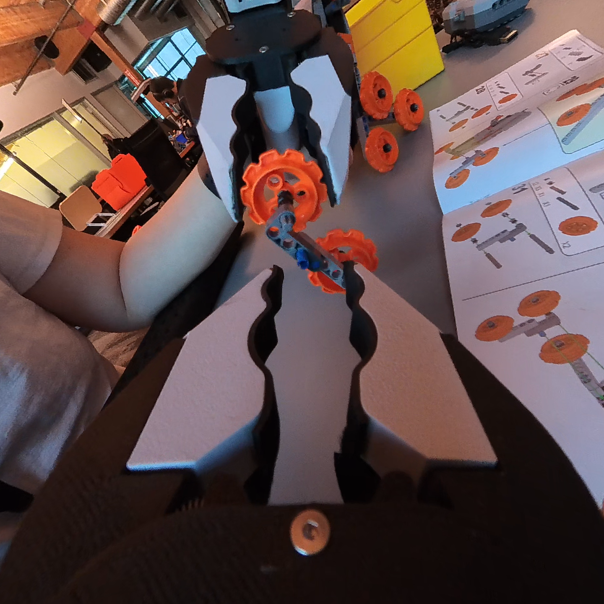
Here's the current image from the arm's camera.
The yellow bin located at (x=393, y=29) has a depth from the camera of 37.4 centimeters.
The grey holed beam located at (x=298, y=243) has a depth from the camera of 14.9 centimeters.
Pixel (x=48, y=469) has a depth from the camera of 30.3 centimeters.
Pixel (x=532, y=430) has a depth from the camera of 6.7 centimeters.
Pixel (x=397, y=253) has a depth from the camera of 23.4 centimeters.
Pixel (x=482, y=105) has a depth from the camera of 28.5 centimeters.
